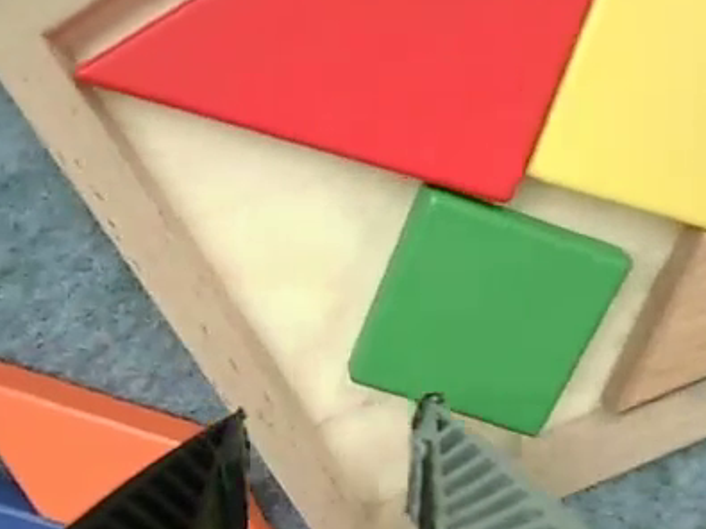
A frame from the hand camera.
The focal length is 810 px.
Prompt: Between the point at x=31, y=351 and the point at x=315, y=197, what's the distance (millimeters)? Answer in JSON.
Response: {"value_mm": 60}

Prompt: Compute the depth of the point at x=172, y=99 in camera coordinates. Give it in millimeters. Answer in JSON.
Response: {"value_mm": 121}

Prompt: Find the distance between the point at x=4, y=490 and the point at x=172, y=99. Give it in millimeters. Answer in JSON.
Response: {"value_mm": 81}

